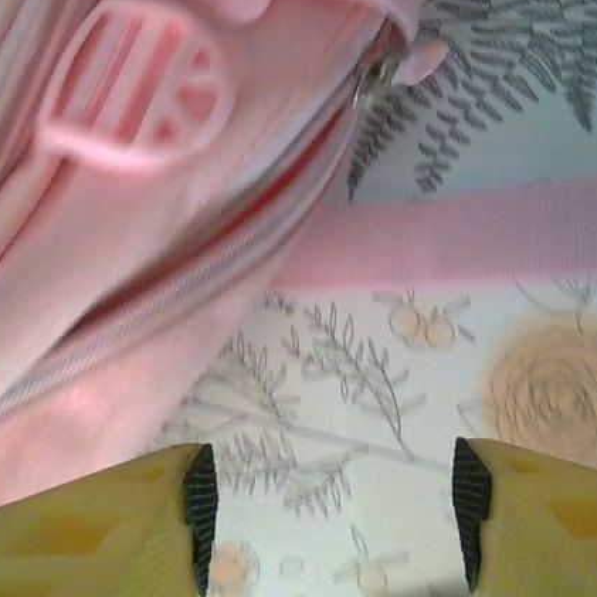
1. Suppose a grasp at the current spot misses the pink strap at (508, 236). Seen from the camera, which side of the pink strap at (508, 236) did the empty grasp land on, right or left?
left
2. To close up the packing gap between the gripper and the pink strap at (508, 236), which direction should the pink strap at (508, 236) be pushed, as seen from the camera, right or left?
left
3. Swinging the camera to the right, is the bag at (40, 285) lost from view later or earlier than the middle of the current shot?
earlier
